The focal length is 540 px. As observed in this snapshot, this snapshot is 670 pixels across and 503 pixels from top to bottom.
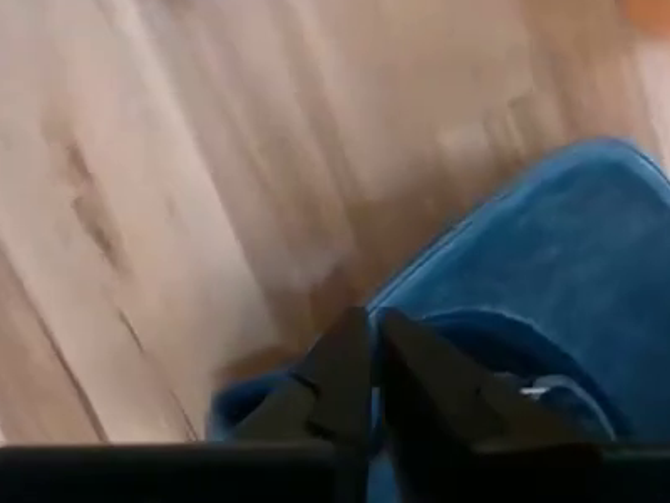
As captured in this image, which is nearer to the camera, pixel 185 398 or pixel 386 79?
pixel 386 79

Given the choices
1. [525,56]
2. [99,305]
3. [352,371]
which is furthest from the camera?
[99,305]

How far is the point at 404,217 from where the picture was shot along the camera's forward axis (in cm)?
21.7

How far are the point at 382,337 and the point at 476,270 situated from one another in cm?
12.4

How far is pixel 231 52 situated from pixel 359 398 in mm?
172

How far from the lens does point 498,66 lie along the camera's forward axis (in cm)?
20.2

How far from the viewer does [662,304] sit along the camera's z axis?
0.211 metres

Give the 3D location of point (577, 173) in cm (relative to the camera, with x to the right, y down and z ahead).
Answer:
(9.0, -2.9, 20.2)

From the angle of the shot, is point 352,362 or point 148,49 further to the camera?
point 148,49

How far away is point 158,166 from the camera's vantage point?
0.709ft

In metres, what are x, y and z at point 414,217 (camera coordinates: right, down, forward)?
(0.031, -0.014, 0.216)

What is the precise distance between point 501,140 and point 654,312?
0.089 meters

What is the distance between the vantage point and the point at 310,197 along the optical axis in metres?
0.216

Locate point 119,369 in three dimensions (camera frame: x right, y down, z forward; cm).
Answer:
(-9.3, 5.1, 23.3)

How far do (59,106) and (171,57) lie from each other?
0.165ft

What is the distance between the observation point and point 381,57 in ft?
0.667

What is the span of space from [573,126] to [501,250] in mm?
54

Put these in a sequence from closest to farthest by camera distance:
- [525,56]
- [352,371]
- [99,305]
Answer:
[352,371], [525,56], [99,305]

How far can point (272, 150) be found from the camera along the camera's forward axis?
0.213m

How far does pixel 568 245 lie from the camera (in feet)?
0.680

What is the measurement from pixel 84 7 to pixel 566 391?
0.239 metres

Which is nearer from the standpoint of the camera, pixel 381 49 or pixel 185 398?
pixel 381 49

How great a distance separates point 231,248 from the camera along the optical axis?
0.221 metres
